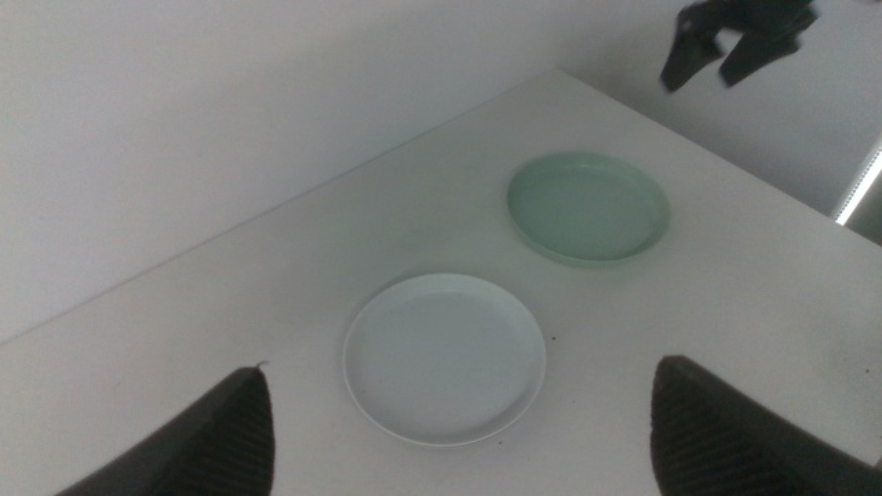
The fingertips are 41 centimetres off the work surface.
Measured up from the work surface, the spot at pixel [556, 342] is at 0 centimetres.
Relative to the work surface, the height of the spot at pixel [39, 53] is 27 centimetres.
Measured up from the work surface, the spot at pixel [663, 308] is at 0 centimetres.
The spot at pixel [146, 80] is 22 centimetres above the work surface.
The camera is 52 centimetres above the work surface.
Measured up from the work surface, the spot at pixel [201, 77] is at 20 centimetres.
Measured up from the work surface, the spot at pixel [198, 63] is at 22 centimetres.
